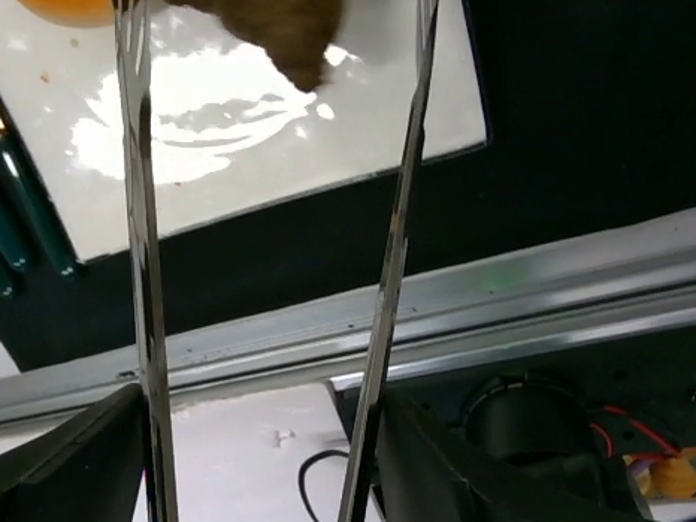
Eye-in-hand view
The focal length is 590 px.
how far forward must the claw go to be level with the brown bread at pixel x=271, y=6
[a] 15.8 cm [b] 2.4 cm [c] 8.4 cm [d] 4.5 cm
a
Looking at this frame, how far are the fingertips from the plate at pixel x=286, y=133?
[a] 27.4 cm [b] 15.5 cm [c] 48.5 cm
b
